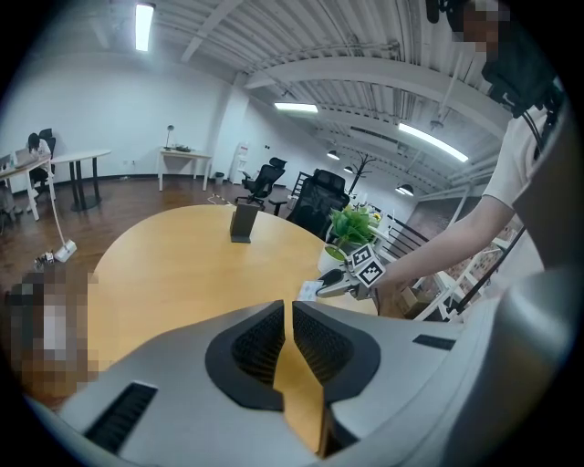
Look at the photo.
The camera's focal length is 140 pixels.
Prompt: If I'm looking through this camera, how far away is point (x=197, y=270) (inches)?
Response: Roughly 14 in.

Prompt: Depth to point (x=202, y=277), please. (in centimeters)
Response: Roughly 35 cm.

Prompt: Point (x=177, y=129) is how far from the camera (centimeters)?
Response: Roughly 217 cm.

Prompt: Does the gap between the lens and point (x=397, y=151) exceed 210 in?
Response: No.

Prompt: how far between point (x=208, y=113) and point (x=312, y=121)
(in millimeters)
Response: Roughly 3791 mm.

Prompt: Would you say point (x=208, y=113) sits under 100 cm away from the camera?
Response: No.

